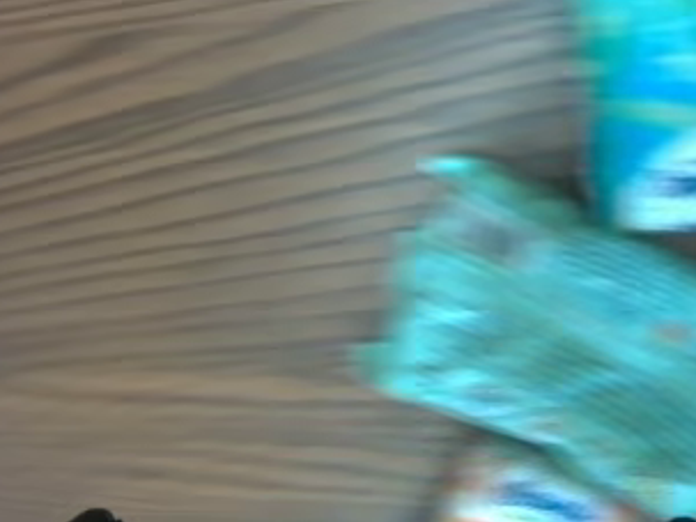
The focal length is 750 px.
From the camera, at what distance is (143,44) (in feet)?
0.848

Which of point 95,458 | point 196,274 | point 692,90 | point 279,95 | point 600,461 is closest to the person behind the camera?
point 692,90

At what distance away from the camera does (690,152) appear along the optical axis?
0.625ft

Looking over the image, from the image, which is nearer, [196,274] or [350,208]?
[350,208]

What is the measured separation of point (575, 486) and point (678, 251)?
0.255 feet

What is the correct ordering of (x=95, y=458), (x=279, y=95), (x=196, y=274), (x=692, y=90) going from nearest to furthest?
1. (x=692, y=90)
2. (x=279, y=95)
3. (x=196, y=274)
4. (x=95, y=458)

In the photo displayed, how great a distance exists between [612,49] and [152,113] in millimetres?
153

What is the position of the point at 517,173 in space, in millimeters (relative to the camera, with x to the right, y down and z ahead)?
(53, -27, 231)

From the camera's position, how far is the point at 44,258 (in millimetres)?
286

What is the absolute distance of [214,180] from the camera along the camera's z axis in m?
0.260

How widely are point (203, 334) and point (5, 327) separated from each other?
8.3 cm

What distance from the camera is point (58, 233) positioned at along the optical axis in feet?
0.925

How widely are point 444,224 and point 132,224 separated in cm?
11.7

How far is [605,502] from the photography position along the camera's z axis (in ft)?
0.708

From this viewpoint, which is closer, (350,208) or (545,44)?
(545,44)

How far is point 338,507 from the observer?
271 millimetres

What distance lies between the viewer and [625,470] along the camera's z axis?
20.9 cm

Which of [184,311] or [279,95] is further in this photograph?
[184,311]

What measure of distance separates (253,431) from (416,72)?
0.457 feet

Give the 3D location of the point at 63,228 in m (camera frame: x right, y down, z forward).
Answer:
(-0.103, -0.012, 0.281)

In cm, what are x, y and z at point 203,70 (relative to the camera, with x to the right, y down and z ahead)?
(-4.8, -6.3, 25.4)

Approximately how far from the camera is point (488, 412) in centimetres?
22.3

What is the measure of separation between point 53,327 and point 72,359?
0.046 feet
